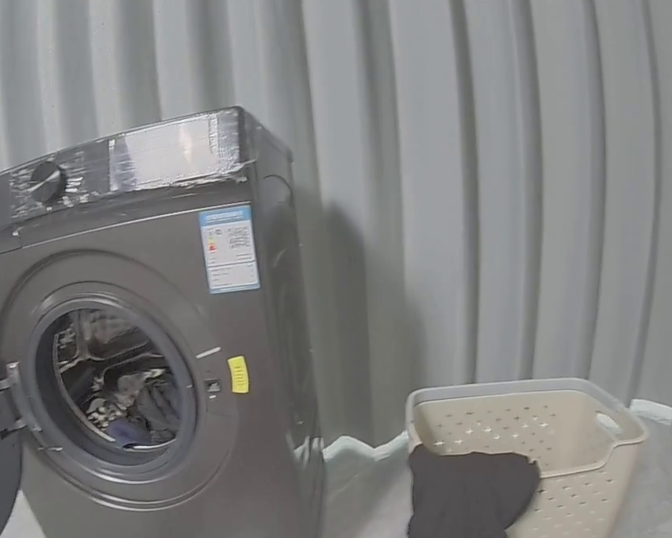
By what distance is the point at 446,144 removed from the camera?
104.6 centimetres

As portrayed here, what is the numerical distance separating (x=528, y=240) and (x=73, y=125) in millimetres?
1283

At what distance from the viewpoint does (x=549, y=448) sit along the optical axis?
0.740m

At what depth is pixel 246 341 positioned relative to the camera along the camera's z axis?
56.3 centimetres

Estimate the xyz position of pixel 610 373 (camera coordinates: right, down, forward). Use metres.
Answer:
(0.874, 0.293, 1.125)

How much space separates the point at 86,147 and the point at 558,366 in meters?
1.260

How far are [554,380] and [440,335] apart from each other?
1.373ft

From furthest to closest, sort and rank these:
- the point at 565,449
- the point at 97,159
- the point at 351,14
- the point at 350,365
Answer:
the point at 350,365 → the point at 351,14 → the point at 565,449 → the point at 97,159

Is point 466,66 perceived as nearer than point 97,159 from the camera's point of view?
No

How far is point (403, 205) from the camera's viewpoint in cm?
113.2

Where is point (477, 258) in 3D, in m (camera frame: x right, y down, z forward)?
(0.386, -0.039, 1.113)

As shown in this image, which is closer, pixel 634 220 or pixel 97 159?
pixel 97 159

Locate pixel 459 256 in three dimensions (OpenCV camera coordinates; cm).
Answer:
(32.5, -4.0, 107.9)

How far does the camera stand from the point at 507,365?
1.117 m

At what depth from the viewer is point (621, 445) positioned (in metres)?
0.495

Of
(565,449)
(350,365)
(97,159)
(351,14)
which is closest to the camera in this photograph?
(97,159)

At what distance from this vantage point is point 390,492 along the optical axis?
94.5cm

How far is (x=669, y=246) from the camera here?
1073 millimetres

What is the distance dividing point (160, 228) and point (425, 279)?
766 mm

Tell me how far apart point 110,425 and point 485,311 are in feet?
3.216

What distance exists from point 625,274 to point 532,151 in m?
0.465

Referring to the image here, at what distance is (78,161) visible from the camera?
0.538 m

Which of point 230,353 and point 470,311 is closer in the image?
point 230,353
